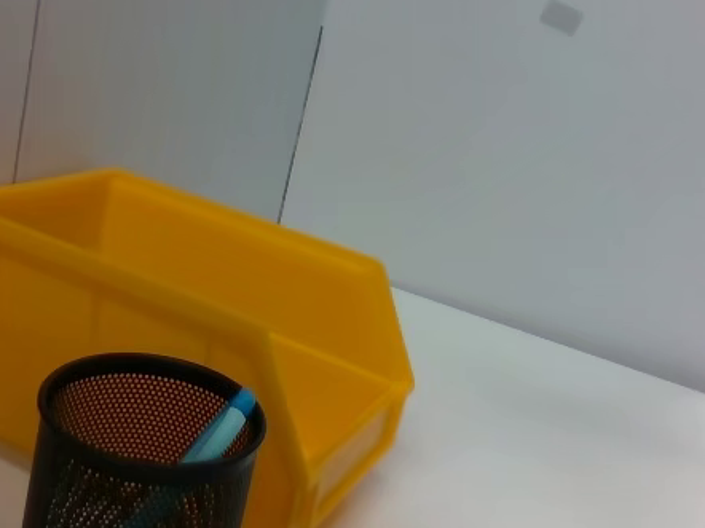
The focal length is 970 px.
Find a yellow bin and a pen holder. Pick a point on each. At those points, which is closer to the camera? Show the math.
Yellow bin: at (93, 262), depth ~ 44.2 cm
Pen holder: at (122, 417), depth ~ 39.0 cm
Compare the depths: 39.0 < 44.2
Closer to the camera: pen holder
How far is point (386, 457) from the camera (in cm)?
57.9
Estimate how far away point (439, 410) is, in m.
0.656
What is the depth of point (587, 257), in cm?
82.8
